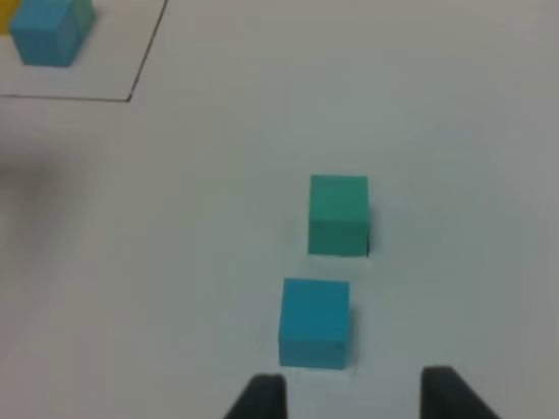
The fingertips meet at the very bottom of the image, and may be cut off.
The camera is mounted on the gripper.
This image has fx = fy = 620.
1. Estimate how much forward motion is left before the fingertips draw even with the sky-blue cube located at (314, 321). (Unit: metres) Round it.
0.22 m
